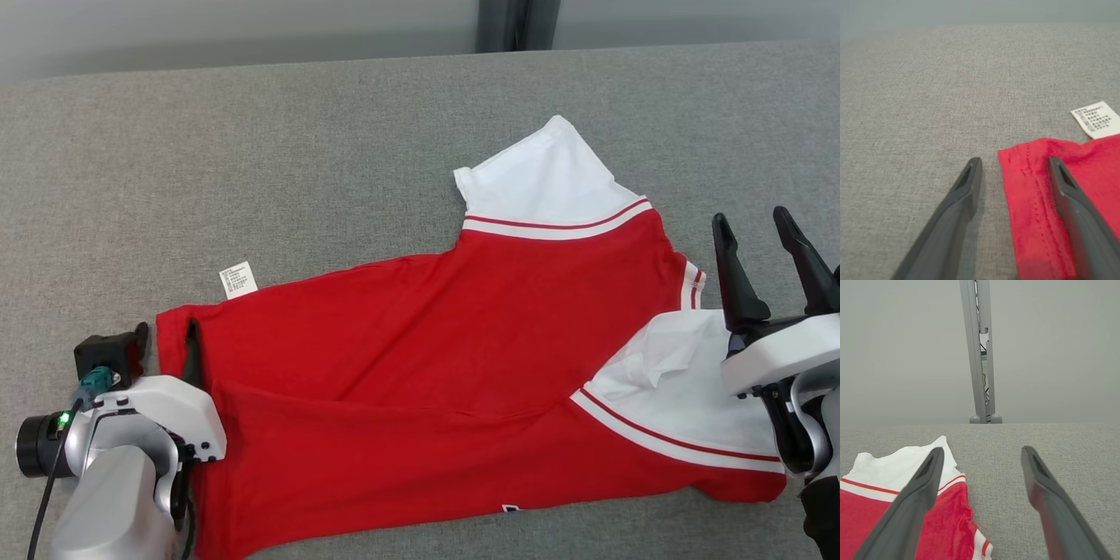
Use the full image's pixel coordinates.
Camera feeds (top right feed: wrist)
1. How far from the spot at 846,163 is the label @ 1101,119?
roughly 16.8 cm
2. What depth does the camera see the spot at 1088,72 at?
I'd say 14.7 cm.
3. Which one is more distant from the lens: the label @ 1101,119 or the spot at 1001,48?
The spot at 1001,48.
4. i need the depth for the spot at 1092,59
Maybe 15.9 cm.
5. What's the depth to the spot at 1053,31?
The spot at 1053,31 sits about 21.3 cm away.
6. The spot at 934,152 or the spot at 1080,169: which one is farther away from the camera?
The spot at 934,152, it's more distant.
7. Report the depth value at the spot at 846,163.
About 14.0 cm.
